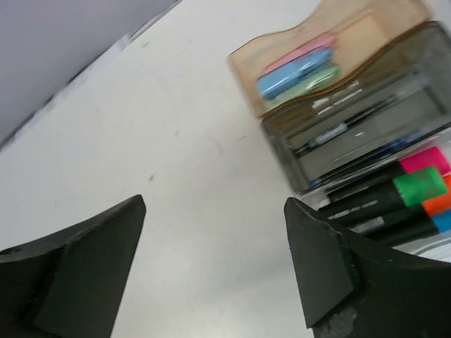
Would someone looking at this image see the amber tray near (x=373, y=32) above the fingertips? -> yes
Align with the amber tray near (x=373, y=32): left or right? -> right
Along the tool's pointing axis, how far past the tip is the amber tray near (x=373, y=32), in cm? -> roughly 21.8 centimeters
